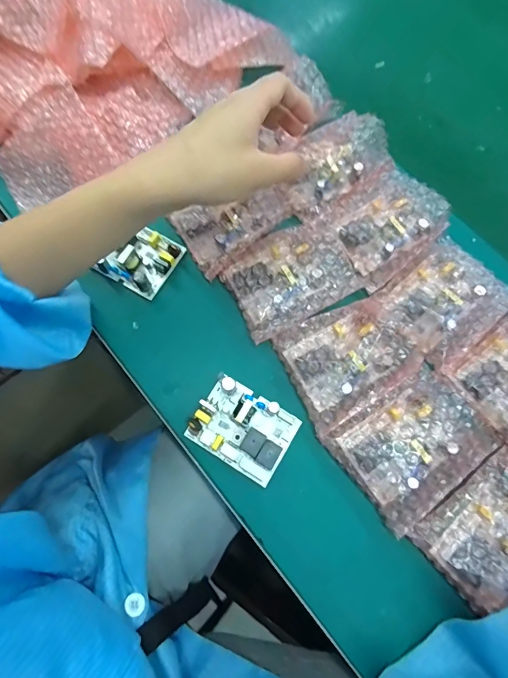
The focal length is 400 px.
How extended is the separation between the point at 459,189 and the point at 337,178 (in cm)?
17.9

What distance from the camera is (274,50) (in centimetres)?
43.8

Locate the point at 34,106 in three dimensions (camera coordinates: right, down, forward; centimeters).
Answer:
(-23.1, -24.5, 42.2)

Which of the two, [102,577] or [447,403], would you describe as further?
[102,577]

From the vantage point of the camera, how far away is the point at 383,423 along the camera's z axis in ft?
1.09

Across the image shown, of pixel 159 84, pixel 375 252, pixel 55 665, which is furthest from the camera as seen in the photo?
pixel 159 84

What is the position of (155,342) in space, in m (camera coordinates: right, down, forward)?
(-0.092, 0.004, 0.373)

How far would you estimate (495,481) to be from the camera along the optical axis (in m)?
0.32

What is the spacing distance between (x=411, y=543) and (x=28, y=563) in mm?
298

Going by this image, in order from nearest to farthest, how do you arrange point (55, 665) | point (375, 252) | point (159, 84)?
point (55, 665) → point (375, 252) → point (159, 84)

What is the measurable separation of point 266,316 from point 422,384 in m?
0.14

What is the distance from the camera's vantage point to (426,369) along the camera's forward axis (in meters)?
0.35

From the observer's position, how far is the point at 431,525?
31.4 centimetres

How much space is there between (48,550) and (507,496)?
14.43 inches

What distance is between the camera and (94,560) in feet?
1.38

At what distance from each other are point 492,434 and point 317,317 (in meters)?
0.17

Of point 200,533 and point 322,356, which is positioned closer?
point 322,356

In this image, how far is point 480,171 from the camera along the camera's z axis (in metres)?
0.46

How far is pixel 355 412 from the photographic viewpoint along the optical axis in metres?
0.33

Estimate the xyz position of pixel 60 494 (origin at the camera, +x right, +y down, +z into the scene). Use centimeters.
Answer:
(-22.4, 18.0, 46.5)

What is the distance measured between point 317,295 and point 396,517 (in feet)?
0.62

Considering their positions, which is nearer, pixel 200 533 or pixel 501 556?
pixel 501 556

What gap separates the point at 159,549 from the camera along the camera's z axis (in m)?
0.43
